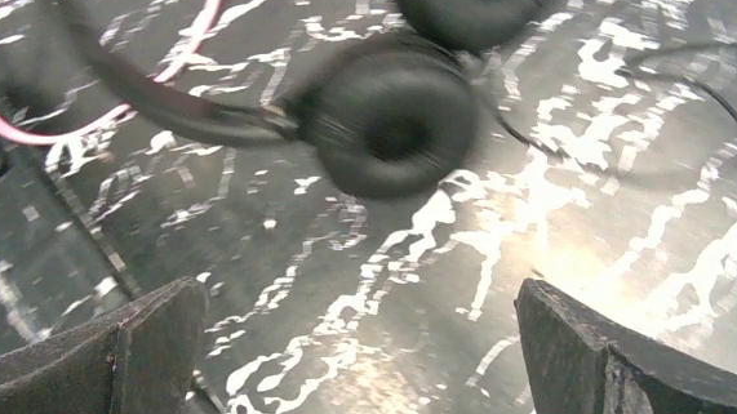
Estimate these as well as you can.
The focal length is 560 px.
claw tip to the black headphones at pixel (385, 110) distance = 0.088 metres
